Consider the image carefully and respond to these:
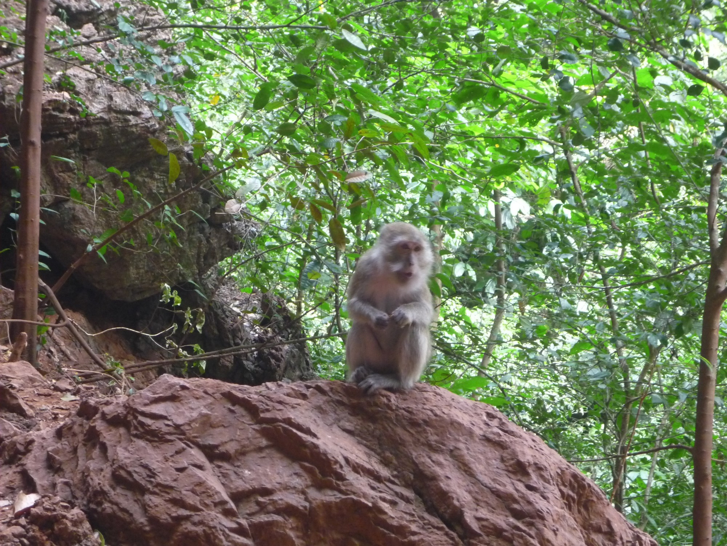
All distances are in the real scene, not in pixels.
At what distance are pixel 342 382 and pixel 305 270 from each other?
2135 millimetres

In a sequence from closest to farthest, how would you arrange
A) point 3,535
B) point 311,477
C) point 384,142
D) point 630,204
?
point 3,535
point 311,477
point 384,142
point 630,204

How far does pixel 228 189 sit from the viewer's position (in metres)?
6.27

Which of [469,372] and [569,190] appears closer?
[569,190]

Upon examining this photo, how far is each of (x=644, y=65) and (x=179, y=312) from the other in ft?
18.0

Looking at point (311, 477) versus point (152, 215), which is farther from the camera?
point (152, 215)

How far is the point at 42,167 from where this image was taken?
5.64 metres

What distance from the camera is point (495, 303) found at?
22.3 feet

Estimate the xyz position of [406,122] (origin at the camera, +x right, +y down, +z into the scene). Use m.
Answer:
(0.37, -1.31, 5.42)

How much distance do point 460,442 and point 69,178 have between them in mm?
4352

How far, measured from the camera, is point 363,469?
130 inches

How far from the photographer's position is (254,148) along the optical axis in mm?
7086

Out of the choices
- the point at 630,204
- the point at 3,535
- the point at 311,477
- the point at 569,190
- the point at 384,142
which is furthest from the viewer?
the point at 569,190

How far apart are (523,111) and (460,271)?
165 cm

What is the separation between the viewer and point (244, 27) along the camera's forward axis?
5125 millimetres

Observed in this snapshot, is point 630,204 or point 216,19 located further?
point 216,19

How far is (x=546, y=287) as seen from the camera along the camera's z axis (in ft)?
23.5

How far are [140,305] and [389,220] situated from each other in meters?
3.22

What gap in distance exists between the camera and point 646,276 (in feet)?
19.2

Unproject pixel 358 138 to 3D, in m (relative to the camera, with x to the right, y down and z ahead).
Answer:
(-0.04, -1.11, 5.16)

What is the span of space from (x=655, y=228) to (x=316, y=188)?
10.8 ft

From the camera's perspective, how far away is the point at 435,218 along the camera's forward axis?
20.1 feet

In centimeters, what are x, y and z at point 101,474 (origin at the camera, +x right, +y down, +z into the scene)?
(-114, 88, 271)
